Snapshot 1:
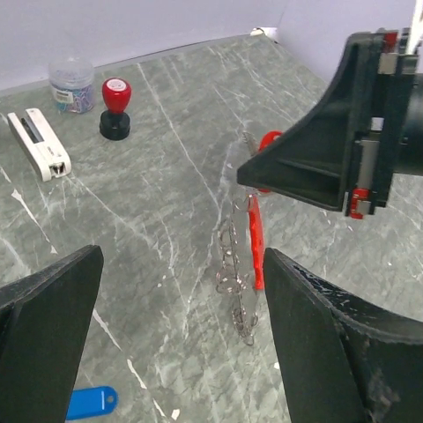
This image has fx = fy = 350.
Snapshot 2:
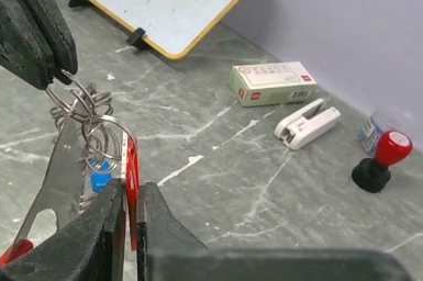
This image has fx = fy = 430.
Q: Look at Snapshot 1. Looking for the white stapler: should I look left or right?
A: Left
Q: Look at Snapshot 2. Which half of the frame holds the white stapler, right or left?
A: Right
